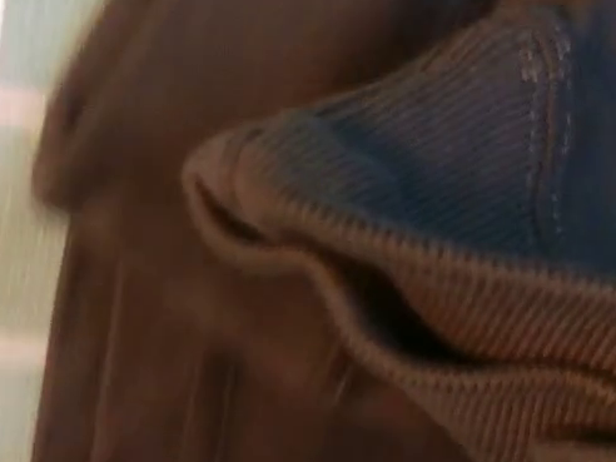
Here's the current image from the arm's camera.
<question>Tell me how far into the scene the stitched hem at column 508, row 344 sits, measured from the camera. Round it.</question>
<answer>The stitched hem at column 508, row 344 sits about 12 centimeters away.</answer>
<question>What distance separates pixel column 400, row 233 from the camera? Round it.</question>
<answer>Pixel column 400, row 233 sits about 12 centimeters away.</answer>
<question>What's the z-distance of pixel column 43, row 291 from the camera? Round it.</question>
<answer>It's 17 centimeters away.</answer>
<question>Distance from pixel column 311, row 173 to the stitched hem at column 508, row 344? Round it.</question>
<answer>Looks like 3 centimeters.</answer>
<question>What's nearer the camera in this picture, pixel column 311, row 173 or pixel column 600, row 319?</question>
<answer>It looks like pixel column 600, row 319 is nearer.</answer>
<question>Range to pixel column 487, row 269? Round it.</question>
<answer>The camera is 12 centimeters from pixel column 487, row 269.</answer>
